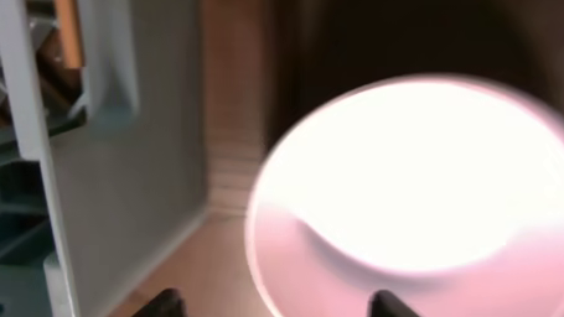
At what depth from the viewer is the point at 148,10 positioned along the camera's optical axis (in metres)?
0.139

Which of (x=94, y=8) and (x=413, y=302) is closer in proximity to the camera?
(x=94, y=8)

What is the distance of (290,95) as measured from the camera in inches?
7.24

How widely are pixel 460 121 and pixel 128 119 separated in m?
0.117

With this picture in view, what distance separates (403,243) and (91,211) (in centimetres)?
14.0

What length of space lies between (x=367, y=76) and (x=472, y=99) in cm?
5.0

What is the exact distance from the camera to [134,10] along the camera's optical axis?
0.131 metres

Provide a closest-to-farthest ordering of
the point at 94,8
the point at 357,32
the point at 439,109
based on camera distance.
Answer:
the point at 94,8 < the point at 439,109 < the point at 357,32

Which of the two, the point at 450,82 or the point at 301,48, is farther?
the point at 301,48

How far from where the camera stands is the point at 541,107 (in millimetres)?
172

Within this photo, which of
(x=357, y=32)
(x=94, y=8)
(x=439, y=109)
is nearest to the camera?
(x=94, y=8)

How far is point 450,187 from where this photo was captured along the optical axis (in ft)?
0.565

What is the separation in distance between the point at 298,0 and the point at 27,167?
0.155 meters

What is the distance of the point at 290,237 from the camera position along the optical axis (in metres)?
0.188

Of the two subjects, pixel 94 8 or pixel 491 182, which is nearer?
pixel 94 8

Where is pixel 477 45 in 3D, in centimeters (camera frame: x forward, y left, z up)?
(16.8, -8.0, 4.6)

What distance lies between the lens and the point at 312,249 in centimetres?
19.6

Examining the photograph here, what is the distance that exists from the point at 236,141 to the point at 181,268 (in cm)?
8.2

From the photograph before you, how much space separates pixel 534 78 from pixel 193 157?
0.490 ft

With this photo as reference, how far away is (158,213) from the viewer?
0.506 feet

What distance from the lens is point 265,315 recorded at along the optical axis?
0.222 m

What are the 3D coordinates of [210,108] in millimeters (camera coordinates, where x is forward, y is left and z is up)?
(191, 34, 24)

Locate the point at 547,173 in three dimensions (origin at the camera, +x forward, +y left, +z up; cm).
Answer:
(13.7, -8.9, -0.5)
